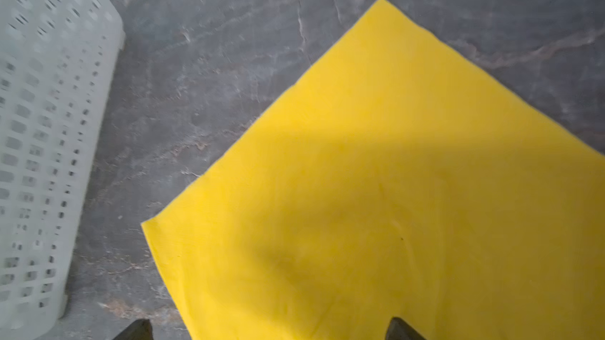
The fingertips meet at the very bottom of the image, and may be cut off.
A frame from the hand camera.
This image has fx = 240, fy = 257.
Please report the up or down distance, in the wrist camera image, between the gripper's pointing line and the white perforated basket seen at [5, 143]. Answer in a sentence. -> Shift 4.8 centimeters up to line up.
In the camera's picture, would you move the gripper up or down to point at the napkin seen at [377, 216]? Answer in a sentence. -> I'd say up.
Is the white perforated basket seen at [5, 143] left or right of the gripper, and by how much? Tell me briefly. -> 16.9 centimeters left.
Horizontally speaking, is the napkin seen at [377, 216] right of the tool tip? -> Yes
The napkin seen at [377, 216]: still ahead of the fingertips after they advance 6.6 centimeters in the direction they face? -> No
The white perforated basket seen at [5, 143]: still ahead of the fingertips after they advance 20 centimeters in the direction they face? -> No
